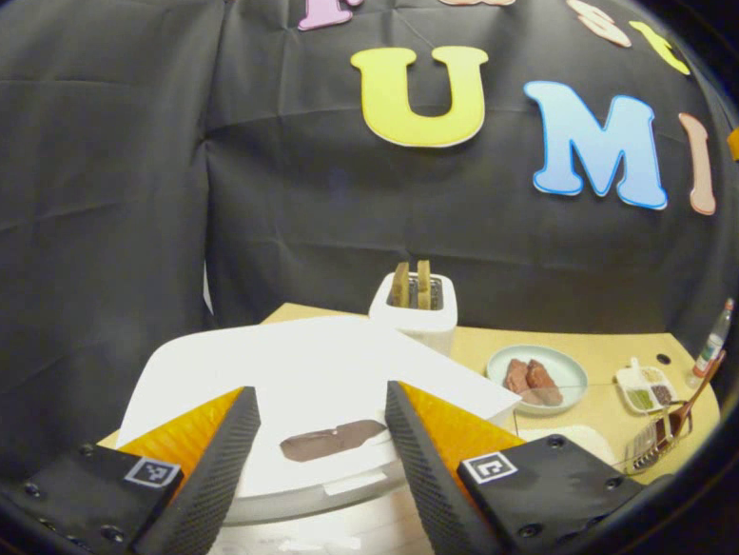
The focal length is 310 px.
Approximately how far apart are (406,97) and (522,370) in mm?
705

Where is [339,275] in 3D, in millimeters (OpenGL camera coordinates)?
(-78, 5, -783)

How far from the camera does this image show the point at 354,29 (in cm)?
56.0

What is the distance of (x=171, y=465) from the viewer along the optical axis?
5.7 centimetres

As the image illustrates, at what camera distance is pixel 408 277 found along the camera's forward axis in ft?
1.792

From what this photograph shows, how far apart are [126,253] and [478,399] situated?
2.655 feet

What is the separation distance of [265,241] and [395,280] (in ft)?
1.508

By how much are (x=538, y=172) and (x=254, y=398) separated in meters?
0.685

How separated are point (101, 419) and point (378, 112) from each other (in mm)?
1181

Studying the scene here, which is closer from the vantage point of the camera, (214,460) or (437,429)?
(214,460)

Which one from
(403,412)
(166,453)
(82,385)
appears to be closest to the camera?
(166,453)

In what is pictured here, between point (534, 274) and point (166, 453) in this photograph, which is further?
point (534, 274)

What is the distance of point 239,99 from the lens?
694 mm

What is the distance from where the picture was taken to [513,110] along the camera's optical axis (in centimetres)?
53.1

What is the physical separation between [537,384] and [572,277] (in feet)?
1.031

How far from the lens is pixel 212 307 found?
974 millimetres

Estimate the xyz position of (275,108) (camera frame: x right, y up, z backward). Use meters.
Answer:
(-0.236, 0.521, -0.673)

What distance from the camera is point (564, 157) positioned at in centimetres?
51.7

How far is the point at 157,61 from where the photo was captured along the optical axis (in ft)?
1.621

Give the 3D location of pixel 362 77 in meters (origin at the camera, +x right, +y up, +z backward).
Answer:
(0.009, 0.551, -0.595)

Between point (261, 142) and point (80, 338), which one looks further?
point (261, 142)

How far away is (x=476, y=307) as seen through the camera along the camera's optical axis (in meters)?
0.719

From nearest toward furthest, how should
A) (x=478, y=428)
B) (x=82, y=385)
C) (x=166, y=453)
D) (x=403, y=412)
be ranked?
(x=166, y=453) < (x=478, y=428) < (x=403, y=412) < (x=82, y=385)
